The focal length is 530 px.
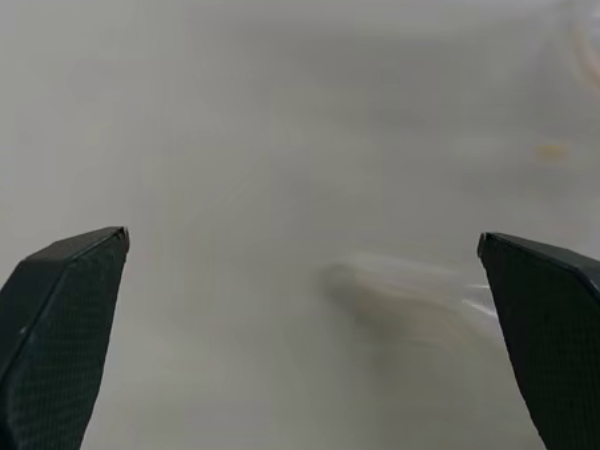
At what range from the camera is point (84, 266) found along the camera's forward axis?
76 millimetres

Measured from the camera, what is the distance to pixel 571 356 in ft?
0.244

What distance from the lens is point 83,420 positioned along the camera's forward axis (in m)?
0.075

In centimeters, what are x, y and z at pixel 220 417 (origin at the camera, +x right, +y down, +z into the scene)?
(-1.7, 4.1, 11.0)

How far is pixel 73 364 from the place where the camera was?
0.072m

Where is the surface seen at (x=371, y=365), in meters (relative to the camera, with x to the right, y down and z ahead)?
(0.017, 0.034, 0.130)

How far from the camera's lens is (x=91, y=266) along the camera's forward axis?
0.257 feet

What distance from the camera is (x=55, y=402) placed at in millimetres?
66

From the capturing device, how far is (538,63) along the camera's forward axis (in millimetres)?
201

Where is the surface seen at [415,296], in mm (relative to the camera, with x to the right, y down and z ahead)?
(31, 19, 141)

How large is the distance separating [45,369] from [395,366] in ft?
0.290

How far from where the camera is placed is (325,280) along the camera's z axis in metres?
0.139

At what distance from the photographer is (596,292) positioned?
72mm
